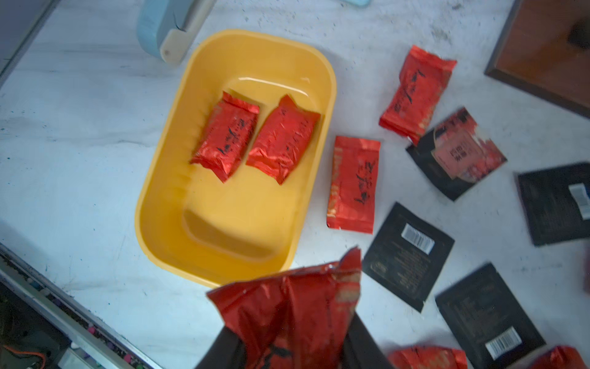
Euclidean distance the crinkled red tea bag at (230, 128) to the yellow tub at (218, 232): 122 mm.
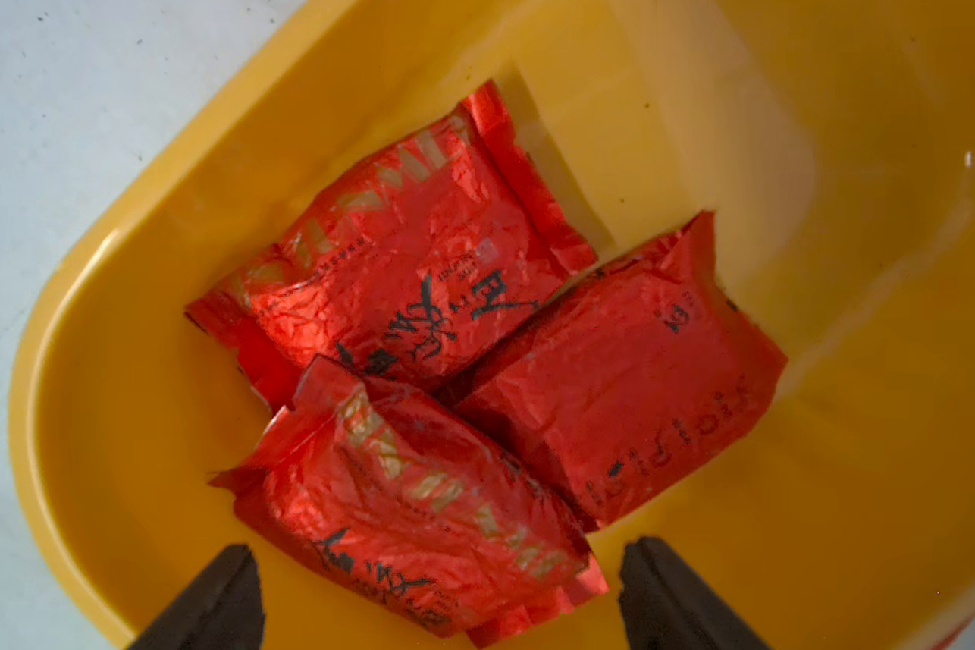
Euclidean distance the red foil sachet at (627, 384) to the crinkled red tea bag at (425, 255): 64 mm.
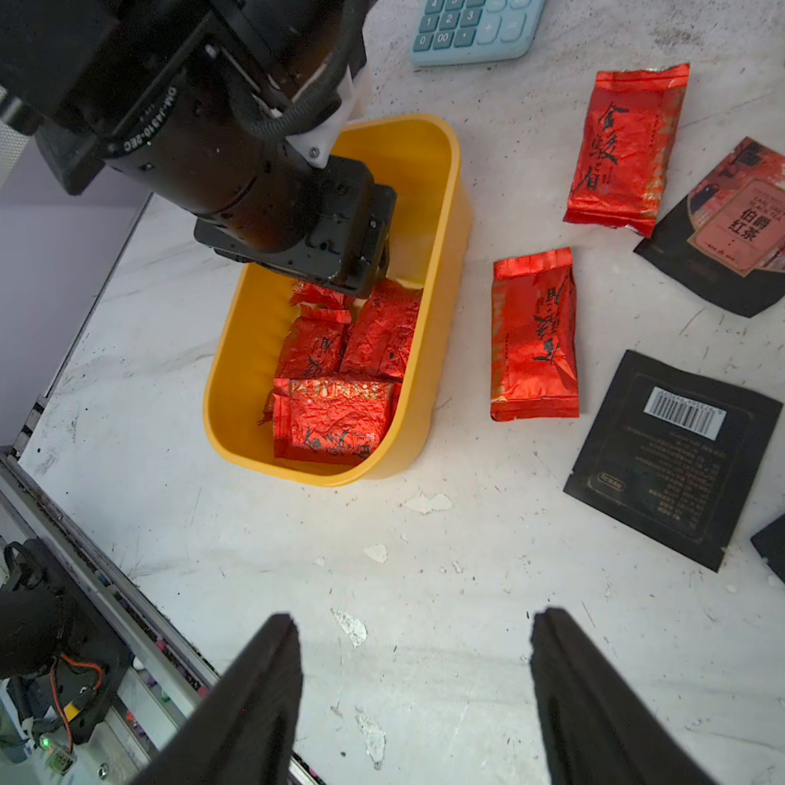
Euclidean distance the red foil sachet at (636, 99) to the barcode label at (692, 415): 184 mm.
